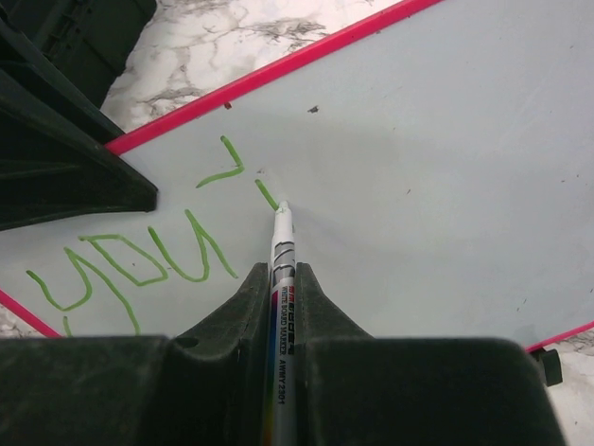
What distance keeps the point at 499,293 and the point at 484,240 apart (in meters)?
0.050

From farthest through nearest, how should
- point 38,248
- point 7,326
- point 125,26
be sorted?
point 125,26
point 7,326
point 38,248

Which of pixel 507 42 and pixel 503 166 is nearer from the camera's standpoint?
pixel 507 42

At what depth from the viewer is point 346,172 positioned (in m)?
0.183

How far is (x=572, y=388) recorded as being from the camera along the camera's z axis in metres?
0.295

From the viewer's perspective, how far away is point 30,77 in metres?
0.138

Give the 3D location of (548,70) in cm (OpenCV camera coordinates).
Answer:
(11.5, -7.0, 16.7)

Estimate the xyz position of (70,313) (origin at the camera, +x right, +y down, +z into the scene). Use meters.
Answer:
(-0.124, 0.050, 0.202)

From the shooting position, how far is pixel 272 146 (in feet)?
0.554

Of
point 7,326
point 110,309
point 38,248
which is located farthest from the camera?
point 7,326

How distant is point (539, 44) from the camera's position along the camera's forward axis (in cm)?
16.1

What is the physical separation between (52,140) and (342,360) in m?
0.145

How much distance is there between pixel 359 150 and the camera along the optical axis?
177mm

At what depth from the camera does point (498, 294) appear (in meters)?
0.244

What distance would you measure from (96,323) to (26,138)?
115 millimetres

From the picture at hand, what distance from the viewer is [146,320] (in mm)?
212

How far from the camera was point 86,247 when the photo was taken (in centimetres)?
18.2

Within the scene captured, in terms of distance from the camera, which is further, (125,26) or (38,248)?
(125,26)

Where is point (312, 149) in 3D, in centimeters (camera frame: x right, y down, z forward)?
(0.7, -3.4, 17.3)

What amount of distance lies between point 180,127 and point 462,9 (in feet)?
0.414

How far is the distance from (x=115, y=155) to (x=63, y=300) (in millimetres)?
93

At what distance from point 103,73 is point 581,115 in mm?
555

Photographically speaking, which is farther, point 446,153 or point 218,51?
point 218,51
